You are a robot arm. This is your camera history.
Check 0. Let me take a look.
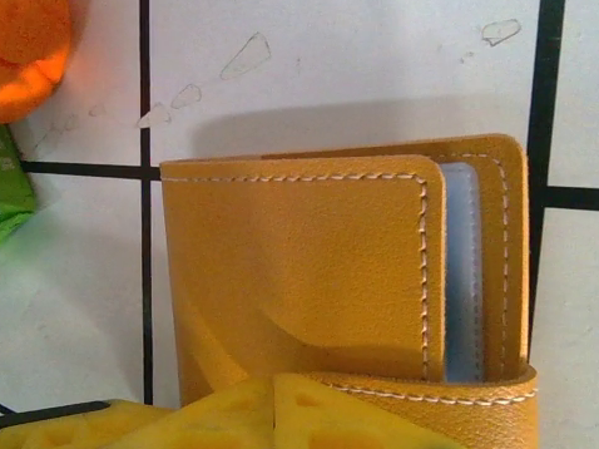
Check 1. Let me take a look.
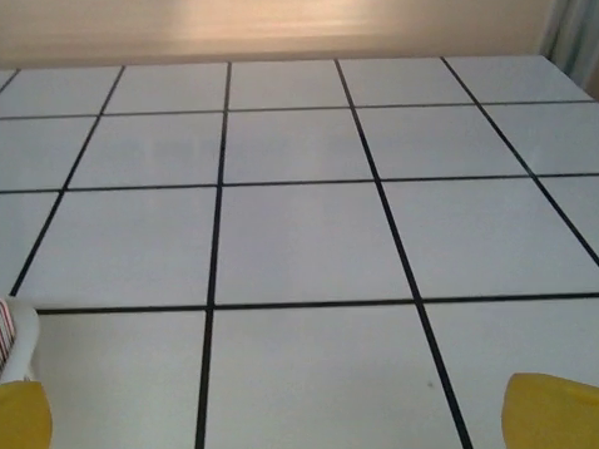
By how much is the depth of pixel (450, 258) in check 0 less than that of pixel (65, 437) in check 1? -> 9.1 cm
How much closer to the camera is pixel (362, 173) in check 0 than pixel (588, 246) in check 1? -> 19.0 cm
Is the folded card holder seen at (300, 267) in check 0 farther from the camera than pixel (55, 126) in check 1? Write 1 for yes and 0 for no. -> 0
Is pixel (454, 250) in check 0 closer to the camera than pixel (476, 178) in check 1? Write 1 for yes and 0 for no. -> 1
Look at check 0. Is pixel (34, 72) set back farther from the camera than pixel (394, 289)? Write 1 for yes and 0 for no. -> 1
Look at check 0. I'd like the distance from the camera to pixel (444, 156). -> 9.1 cm
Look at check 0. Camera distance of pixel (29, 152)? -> 16.5 cm
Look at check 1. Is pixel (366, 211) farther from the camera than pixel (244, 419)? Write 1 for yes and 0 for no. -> 1
